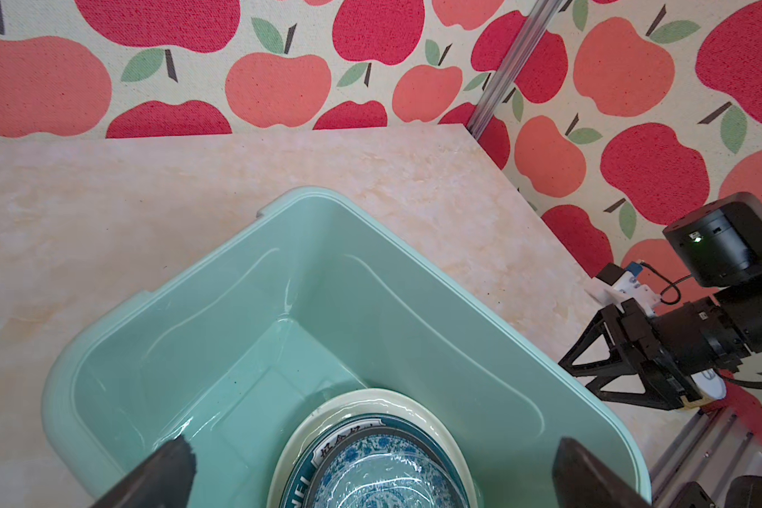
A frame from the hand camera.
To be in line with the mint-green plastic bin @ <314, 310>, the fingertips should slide 2.6 inches left.
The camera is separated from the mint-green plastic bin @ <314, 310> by 17.0 inches.
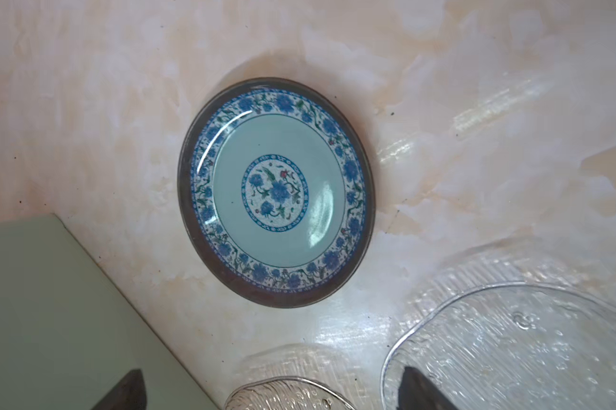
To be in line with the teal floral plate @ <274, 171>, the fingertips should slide 0.1 inches right.
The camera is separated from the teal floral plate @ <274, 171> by 9.2 inches.
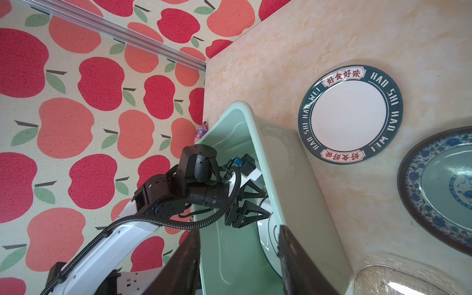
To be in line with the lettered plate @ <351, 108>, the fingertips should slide 8.9 inches right.
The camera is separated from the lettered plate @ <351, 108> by 12.9 inches.
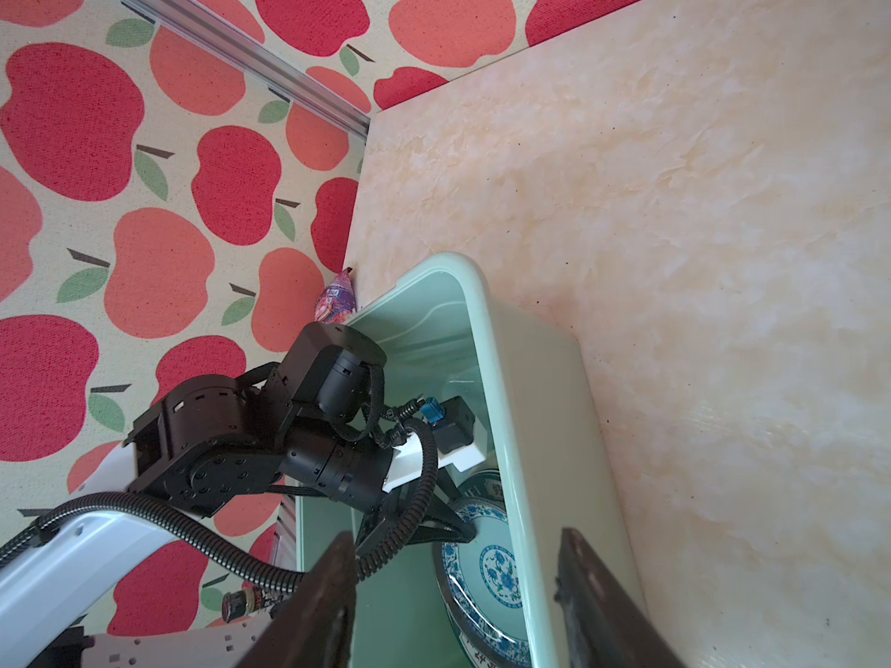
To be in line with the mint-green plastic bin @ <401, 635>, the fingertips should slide 2.1 inches left.
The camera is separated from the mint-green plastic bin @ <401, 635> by 15.4 inches.
